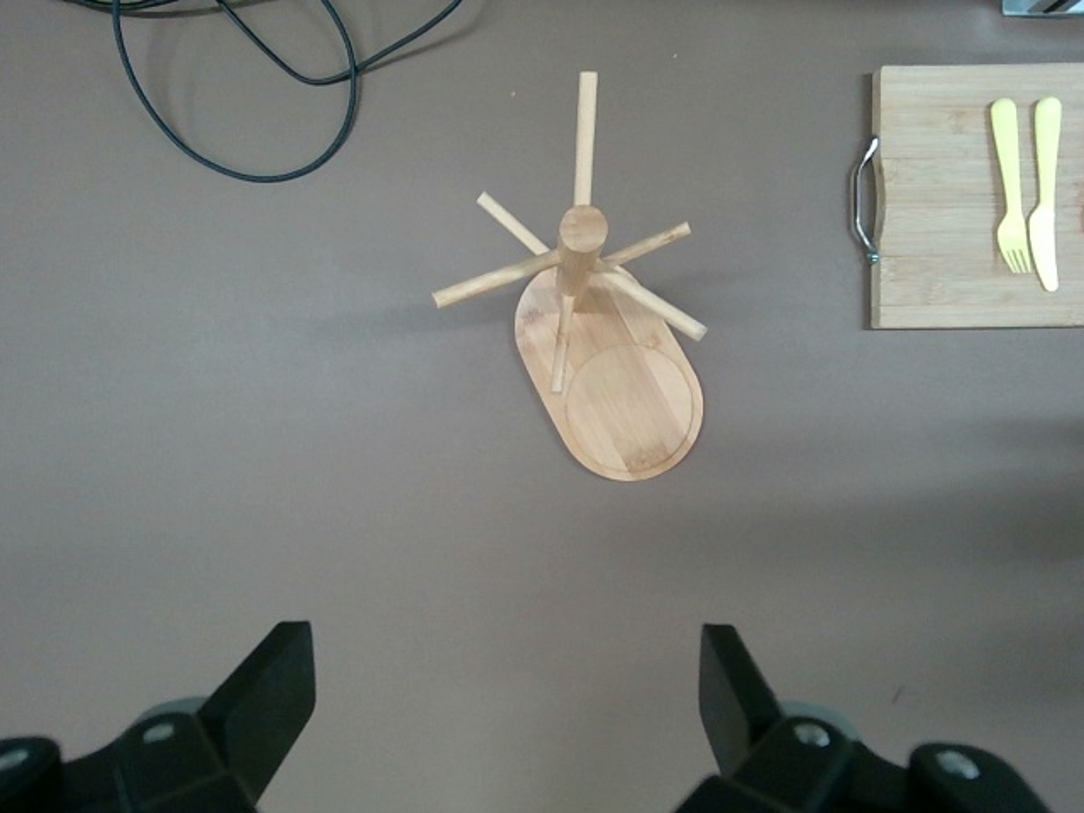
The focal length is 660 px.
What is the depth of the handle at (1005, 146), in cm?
58.9
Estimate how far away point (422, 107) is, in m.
0.612
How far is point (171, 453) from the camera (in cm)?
62.4
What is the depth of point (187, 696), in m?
0.636
